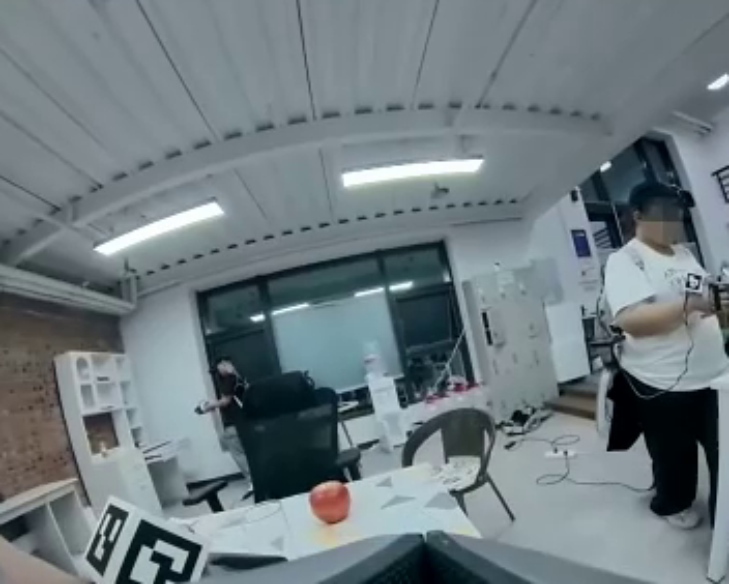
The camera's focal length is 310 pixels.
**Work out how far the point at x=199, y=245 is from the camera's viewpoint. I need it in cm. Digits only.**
383.7

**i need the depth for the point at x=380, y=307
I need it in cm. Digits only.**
430.2

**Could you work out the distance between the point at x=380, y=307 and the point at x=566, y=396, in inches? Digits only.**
106.2

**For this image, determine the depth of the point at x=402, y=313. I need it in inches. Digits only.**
168.7

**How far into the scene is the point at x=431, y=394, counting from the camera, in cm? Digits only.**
389.8

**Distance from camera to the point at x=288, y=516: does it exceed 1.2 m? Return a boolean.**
False

